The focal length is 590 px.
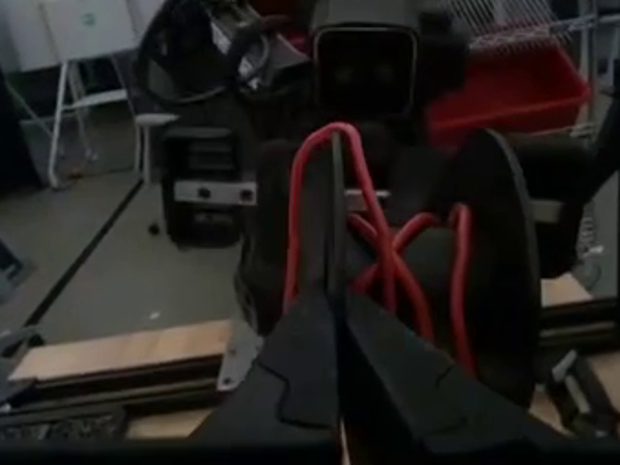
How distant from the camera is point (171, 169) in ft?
0.854

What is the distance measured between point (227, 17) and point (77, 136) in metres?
4.728

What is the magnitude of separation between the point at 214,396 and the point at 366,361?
591 millimetres

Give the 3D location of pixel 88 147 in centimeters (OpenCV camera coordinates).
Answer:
(-182.5, -70.1, 479.6)

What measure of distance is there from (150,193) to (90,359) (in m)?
3.467

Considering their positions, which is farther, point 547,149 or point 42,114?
point 42,114

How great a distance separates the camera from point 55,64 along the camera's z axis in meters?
4.296

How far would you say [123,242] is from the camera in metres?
3.377

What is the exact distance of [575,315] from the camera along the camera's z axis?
2.177ft

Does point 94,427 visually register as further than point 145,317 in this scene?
No

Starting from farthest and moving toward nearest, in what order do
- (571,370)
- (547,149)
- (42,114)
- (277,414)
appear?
(42,114)
(571,370)
(547,149)
(277,414)

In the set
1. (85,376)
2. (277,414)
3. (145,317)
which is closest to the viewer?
(277,414)

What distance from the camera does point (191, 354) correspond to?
741 millimetres

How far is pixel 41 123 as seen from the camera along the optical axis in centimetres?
459.9

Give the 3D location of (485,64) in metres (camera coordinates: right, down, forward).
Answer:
(0.603, -0.577, 2.037)

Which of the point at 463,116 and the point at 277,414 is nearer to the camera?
the point at 277,414

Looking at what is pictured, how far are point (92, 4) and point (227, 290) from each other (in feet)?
8.972

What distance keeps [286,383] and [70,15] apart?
4.729m

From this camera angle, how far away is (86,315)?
8.546 feet

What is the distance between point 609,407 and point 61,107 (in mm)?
4637

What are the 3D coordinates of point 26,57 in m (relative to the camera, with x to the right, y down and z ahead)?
(-2.102, -1.294, 4.268)

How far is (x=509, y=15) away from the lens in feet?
6.817

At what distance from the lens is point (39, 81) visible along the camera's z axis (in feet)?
14.728
